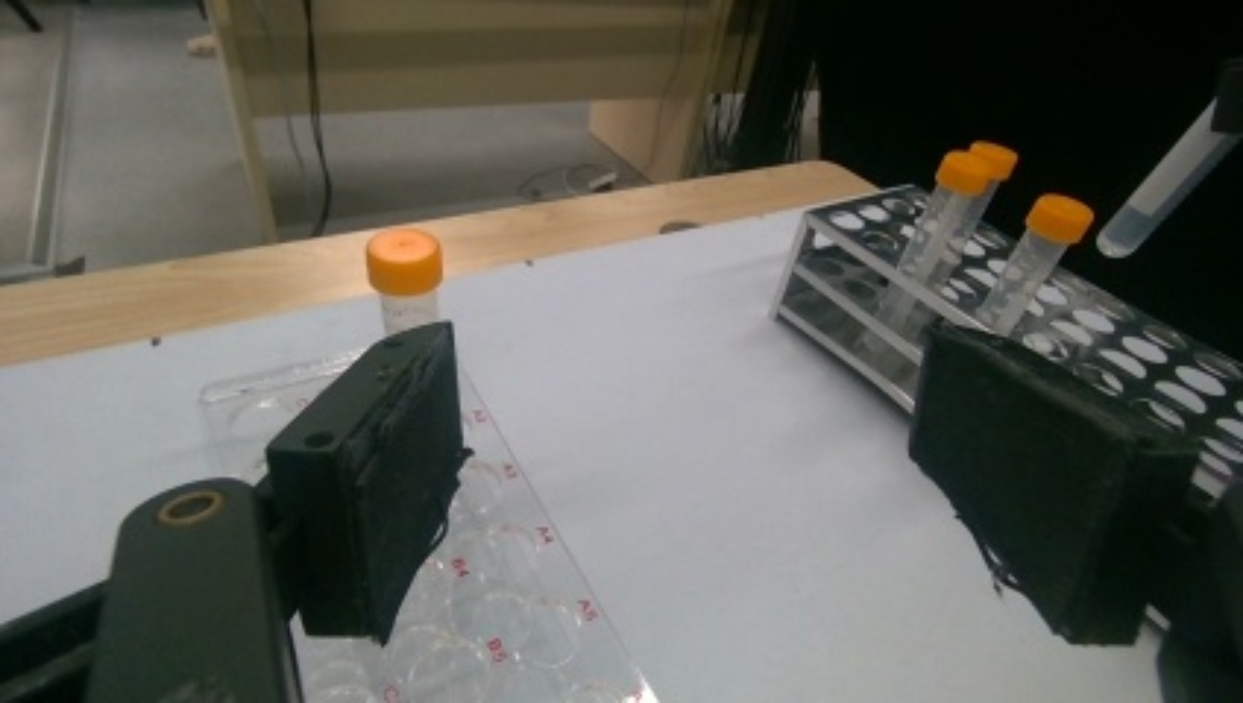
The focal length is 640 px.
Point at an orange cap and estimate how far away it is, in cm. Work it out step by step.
Position in the image: (403, 250)
Endpoints: (367, 262), (441, 262)
Size in the image = 441 − 367 = 74 px
Real size ≈ 2.0 cm
Depth = focal length × real size / size in the image = 640 × 2.0 / 74 = 17.3 cm
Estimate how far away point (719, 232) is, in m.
0.47
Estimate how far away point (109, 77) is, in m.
2.21
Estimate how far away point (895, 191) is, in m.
0.39
